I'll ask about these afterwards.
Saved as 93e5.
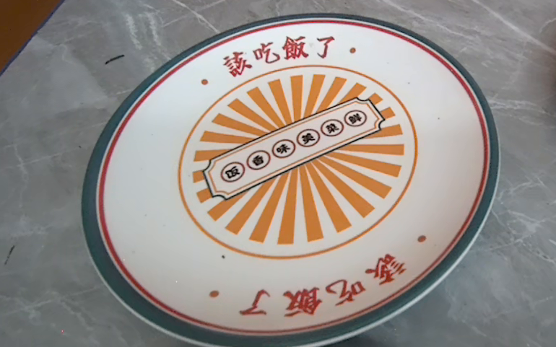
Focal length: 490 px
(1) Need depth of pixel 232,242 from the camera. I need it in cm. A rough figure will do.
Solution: 21 centimetres.
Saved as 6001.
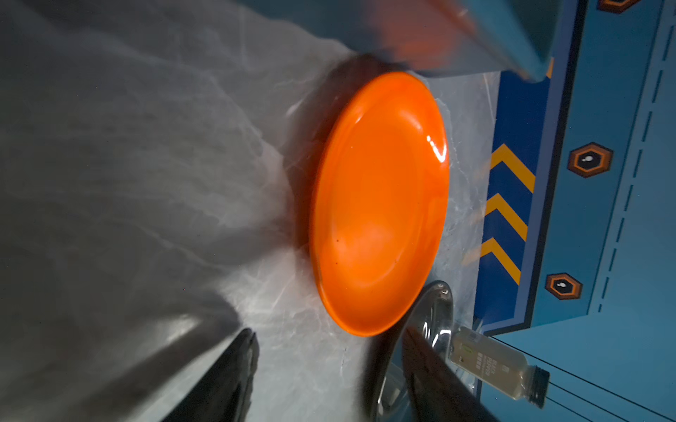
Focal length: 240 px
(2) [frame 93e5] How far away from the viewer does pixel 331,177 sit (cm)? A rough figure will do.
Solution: 22 centimetres.
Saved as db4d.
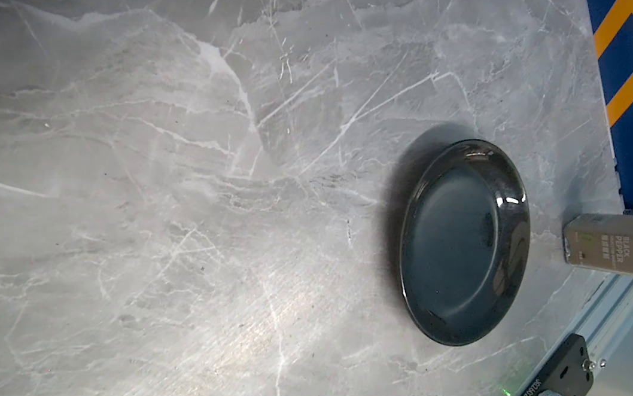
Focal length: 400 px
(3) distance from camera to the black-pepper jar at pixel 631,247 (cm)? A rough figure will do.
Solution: 37 centimetres.
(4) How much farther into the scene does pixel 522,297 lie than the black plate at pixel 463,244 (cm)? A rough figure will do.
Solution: 5 centimetres.
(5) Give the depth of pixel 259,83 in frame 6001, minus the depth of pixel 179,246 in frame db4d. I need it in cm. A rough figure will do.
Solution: -12 centimetres.
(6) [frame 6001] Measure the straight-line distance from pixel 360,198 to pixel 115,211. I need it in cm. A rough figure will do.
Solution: 11 centimetres.
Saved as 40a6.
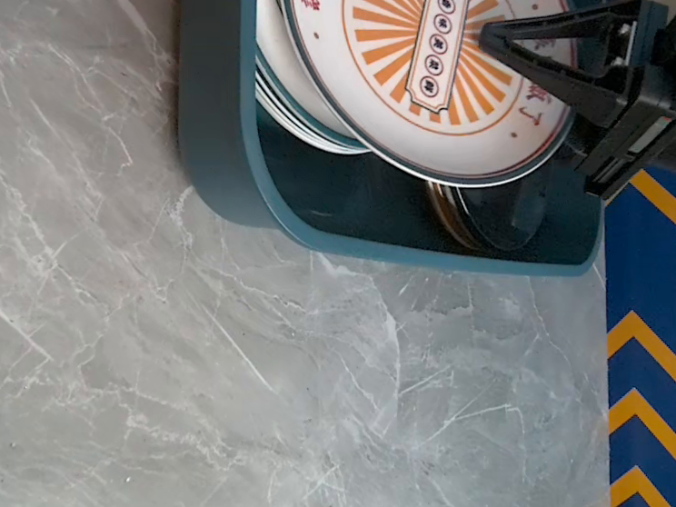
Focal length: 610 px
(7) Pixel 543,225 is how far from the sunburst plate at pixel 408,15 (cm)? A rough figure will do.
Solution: 19 centimetres.
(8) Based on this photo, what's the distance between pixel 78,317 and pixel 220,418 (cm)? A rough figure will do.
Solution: 9 centimetres.
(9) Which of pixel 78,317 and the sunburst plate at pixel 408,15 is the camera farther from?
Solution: The sunburst plate at pixel 408,15.
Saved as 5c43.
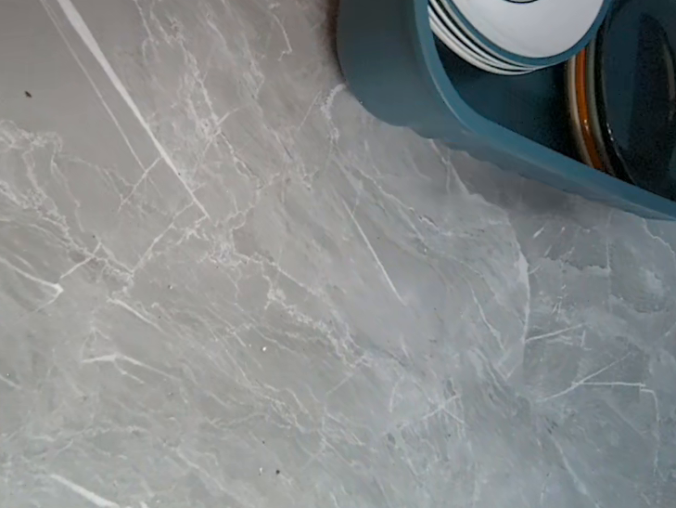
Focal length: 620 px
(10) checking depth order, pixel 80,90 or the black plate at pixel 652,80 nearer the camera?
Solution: Pixel 80,90.
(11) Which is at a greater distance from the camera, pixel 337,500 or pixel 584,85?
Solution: Pixel 584,85.
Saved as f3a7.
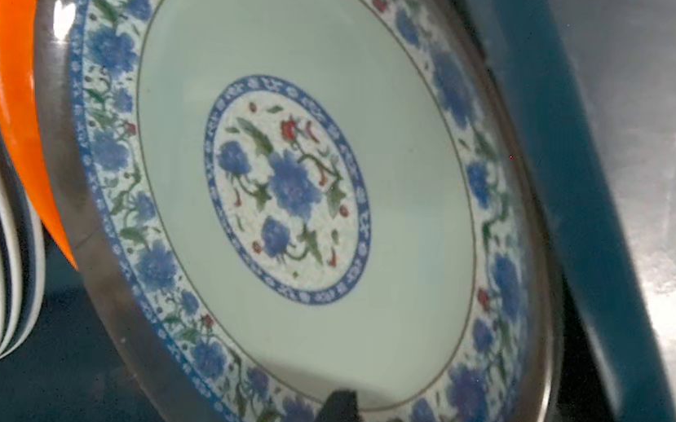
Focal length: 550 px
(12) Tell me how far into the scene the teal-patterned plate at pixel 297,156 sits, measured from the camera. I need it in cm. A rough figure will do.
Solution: 13 centimetres.
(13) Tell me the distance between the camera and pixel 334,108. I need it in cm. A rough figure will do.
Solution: 12 centimetres.
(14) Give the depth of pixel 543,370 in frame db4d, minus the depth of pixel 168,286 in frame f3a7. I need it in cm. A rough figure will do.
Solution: 24 centimetres.
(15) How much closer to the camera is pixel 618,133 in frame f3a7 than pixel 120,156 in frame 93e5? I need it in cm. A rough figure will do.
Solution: 12 centimetres.
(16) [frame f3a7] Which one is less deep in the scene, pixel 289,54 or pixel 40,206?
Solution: Pixel 289,54.
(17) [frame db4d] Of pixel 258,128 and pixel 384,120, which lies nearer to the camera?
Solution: Pixel 258,128.
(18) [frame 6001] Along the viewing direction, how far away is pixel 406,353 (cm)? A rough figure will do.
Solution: 9 centimetres.
